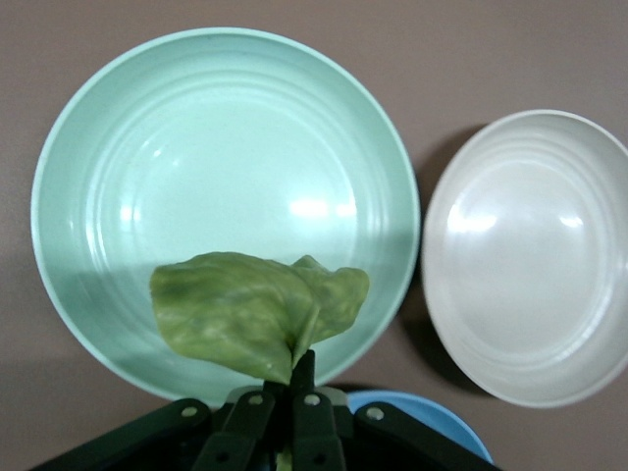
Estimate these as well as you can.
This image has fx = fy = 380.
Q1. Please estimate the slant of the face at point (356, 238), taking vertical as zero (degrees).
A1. Approximately 85 deg.

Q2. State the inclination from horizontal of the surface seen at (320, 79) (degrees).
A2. Approximately 35 deg.

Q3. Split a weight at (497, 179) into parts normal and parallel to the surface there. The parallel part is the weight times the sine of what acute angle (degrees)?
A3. Approximately 4 deg.

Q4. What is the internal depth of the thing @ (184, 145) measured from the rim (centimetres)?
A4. Approximately 2.1 cm.

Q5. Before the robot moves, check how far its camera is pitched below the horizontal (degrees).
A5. Approximately 74 deg.

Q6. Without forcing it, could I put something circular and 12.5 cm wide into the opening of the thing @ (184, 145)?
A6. Yes.

